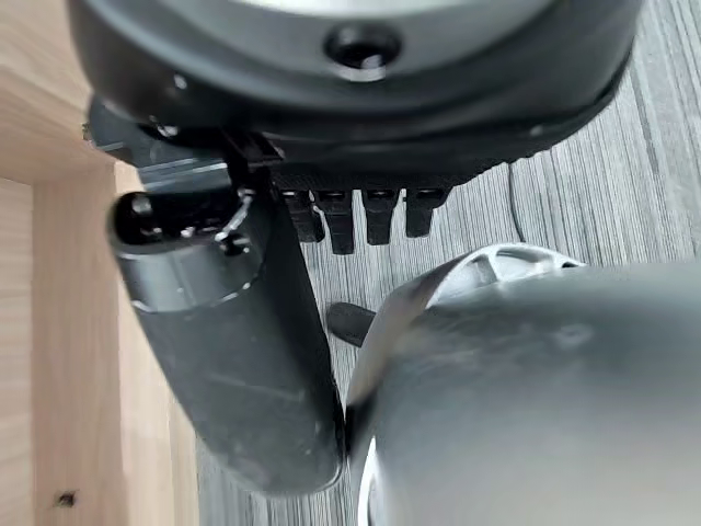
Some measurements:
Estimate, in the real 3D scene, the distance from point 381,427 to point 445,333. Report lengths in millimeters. About 34 mm, straight-line.
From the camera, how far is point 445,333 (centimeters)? About 10.1 cm.
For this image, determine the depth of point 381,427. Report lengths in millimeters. It's about 84 mm away.
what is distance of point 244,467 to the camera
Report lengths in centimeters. The depth is 8.1 cm.
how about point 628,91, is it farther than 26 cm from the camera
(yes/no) Yes
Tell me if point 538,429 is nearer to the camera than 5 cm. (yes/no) No
